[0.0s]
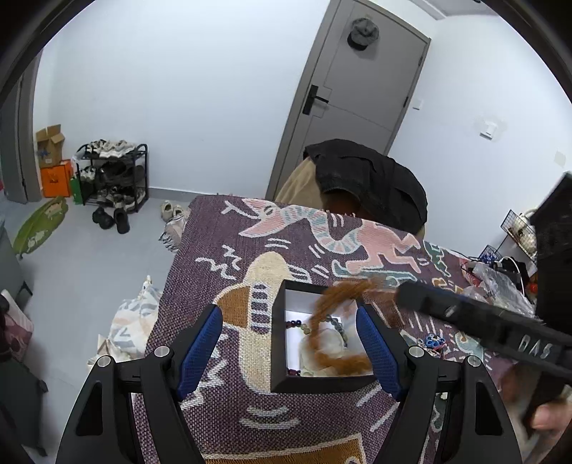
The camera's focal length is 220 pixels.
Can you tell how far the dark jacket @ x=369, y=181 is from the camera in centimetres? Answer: 65.0 cm
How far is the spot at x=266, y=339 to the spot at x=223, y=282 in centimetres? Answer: 9.9 cm
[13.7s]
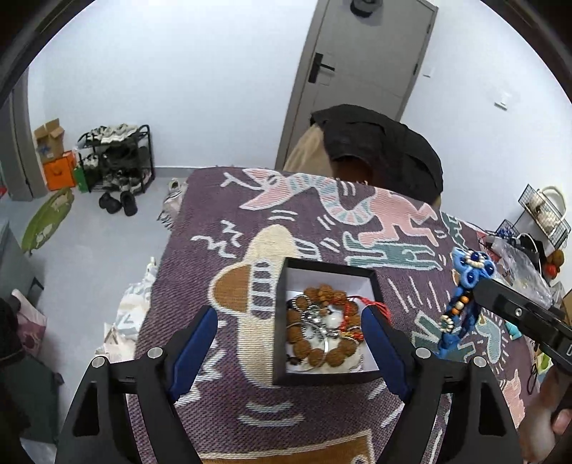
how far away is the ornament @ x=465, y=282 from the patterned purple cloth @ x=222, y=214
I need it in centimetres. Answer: 31.3 cm
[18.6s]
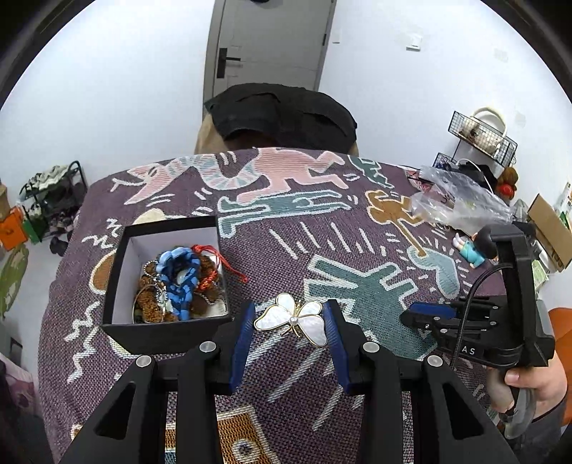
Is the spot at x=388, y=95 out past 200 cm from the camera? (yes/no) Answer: no
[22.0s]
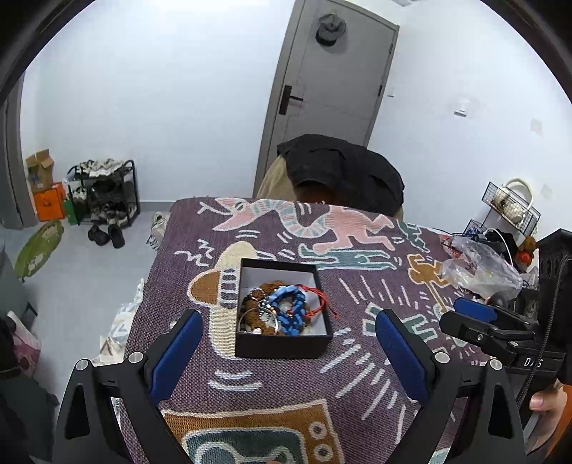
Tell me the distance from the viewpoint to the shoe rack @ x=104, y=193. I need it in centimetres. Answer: 121.5 cm
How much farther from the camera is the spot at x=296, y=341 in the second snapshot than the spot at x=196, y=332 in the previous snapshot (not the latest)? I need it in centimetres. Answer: 5.8 cm
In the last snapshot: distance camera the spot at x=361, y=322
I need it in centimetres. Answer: 31.2 cm
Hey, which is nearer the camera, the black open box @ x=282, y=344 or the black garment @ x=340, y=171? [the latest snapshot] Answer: the black open box
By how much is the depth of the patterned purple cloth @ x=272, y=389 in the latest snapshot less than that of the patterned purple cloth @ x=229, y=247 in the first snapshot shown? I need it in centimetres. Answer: 13.7 cm
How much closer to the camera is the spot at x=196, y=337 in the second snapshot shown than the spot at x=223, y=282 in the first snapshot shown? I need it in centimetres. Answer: 20.6 cm
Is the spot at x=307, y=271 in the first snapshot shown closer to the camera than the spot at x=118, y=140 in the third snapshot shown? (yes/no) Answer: yes
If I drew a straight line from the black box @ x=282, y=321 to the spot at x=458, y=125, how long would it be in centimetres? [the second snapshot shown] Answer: 144.8 cm
